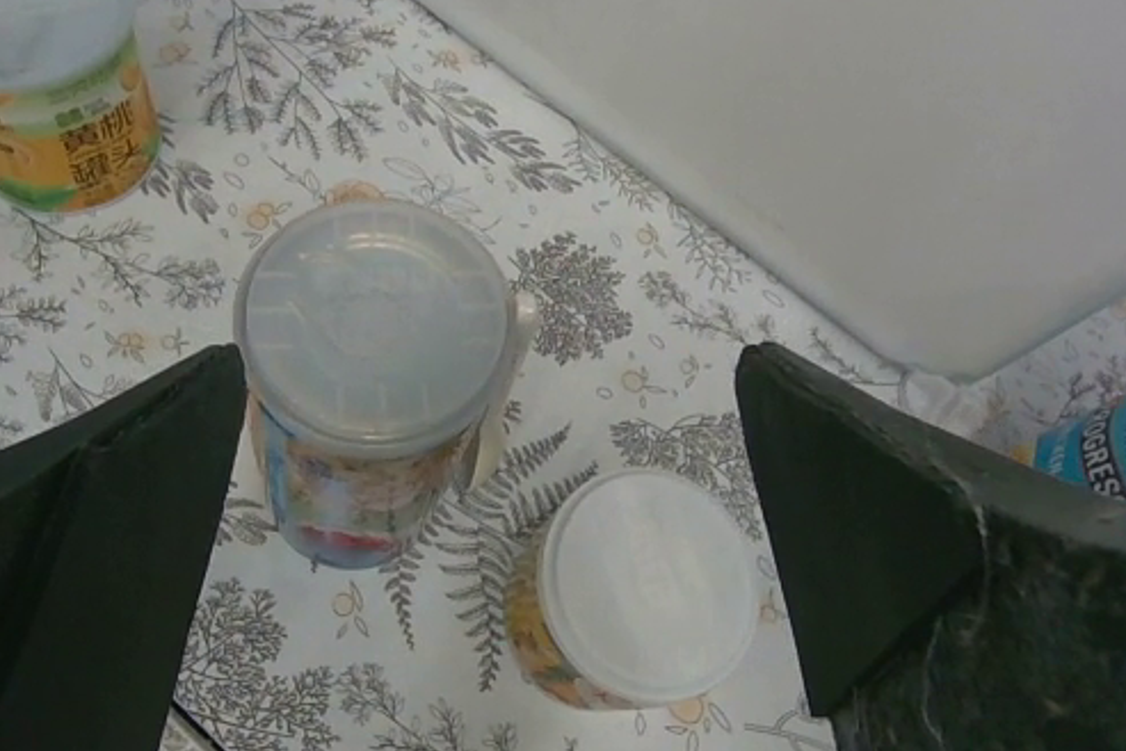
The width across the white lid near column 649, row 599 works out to six centimetres.
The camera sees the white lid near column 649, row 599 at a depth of twenty-five centimetres.
